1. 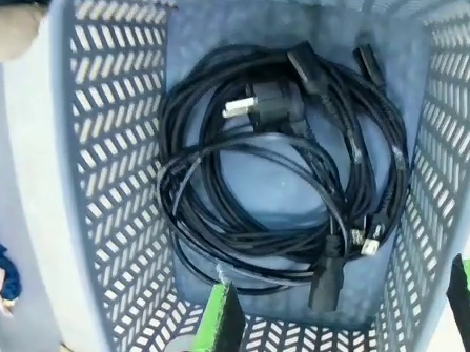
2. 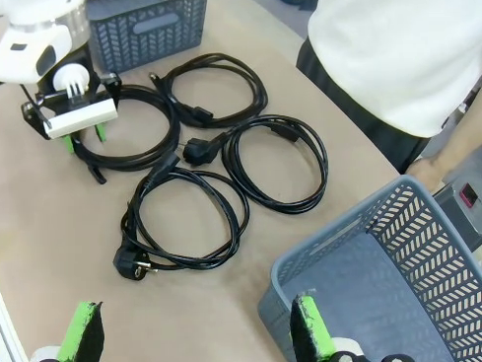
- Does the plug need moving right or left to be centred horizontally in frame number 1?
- left
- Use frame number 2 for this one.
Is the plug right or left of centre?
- left
